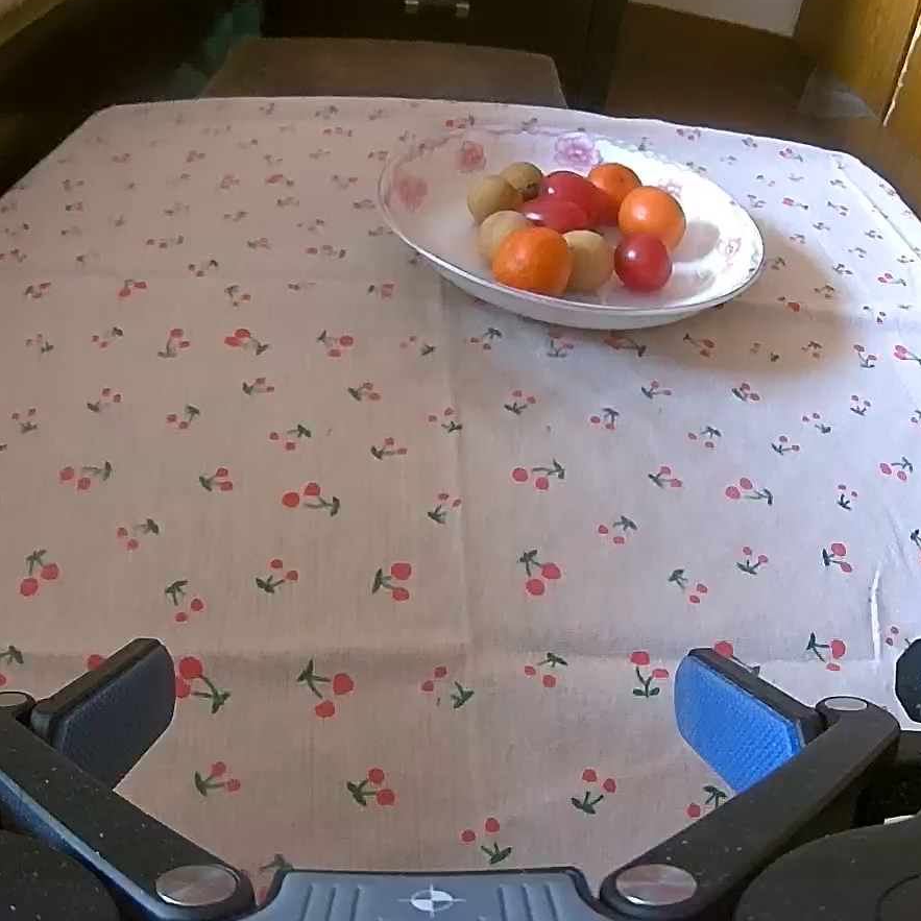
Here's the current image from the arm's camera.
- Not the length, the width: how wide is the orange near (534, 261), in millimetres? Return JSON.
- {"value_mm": 32}
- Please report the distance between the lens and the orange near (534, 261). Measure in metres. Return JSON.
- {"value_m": 0.305}
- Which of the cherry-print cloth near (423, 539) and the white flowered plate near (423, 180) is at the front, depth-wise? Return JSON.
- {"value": "cherry-print cloth"}
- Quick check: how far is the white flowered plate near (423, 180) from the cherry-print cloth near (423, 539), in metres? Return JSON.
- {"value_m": 0.211}
